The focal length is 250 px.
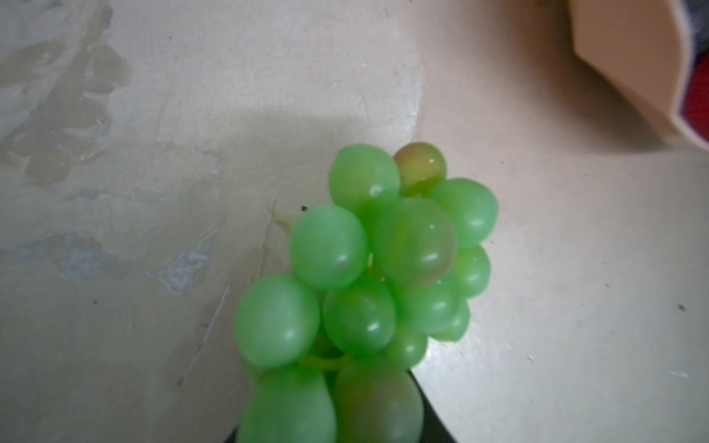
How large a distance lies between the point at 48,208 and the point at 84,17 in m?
0.075

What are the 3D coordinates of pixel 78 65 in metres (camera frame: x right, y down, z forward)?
(-0.107, -0.057, 0.101)

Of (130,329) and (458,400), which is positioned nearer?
(130,329)

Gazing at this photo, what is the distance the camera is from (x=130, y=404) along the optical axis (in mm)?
95

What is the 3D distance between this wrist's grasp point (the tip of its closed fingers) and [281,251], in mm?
47

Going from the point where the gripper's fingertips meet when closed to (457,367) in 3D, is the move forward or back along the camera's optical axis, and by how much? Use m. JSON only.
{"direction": "forward", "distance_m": 0.028}

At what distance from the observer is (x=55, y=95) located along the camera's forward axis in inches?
3.87

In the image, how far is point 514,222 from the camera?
0.135m

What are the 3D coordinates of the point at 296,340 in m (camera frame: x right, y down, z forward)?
(-0.011, 0.029, 0.061)

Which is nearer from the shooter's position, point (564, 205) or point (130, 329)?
point (130, 329)

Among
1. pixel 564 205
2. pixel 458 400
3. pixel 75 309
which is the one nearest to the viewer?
pixel 75 309

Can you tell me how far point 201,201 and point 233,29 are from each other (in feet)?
0.248

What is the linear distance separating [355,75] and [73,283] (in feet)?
0.473

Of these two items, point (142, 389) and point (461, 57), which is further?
point (461, 57)

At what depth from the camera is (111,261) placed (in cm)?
9.8

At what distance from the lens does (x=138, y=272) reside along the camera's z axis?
0.326 feet

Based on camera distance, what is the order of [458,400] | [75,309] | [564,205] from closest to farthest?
[75,309] < [458,400] < [564,205]

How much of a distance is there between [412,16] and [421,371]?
0.557ft

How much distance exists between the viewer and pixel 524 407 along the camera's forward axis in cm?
12.8

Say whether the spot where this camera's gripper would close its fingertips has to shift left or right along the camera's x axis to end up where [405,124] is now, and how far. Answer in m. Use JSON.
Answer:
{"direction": "right", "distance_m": 0.034}

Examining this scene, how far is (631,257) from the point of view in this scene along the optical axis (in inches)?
5.86

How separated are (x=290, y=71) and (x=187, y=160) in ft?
0.196

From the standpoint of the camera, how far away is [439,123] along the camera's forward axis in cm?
13.0

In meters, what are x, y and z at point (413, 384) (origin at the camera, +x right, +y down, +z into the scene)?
(0.019, 0.041, 0.063)

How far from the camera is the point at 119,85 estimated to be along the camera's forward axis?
0.103 metres

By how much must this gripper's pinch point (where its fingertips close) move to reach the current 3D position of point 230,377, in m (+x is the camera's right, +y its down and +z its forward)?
(-0.045, 0.012, 0.008)

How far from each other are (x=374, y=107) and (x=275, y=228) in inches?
2.90
